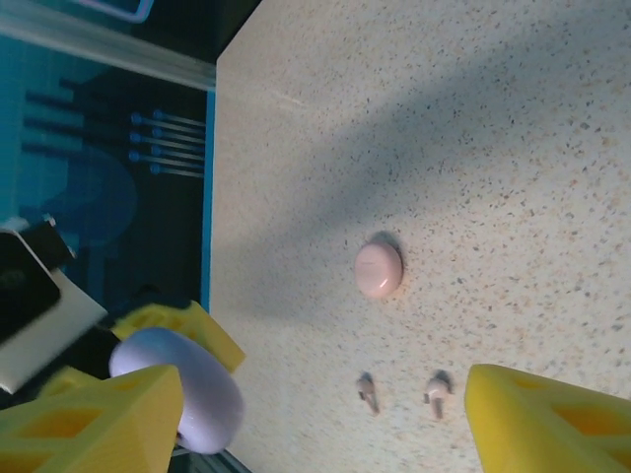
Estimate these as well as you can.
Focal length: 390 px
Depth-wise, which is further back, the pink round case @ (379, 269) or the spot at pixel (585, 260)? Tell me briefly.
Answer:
The pink round case @ (379, 269) is more distant.
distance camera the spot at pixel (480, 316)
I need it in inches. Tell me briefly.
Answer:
The depth is 10.5 inches.
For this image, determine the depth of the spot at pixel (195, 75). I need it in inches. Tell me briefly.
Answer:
Close to 31.1 inches.
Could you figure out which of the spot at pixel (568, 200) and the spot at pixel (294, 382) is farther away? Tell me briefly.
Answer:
The spot at pixel (294, 382).
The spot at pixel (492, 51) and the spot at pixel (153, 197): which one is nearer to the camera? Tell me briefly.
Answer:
Going with the spot at pixel (492, 51).
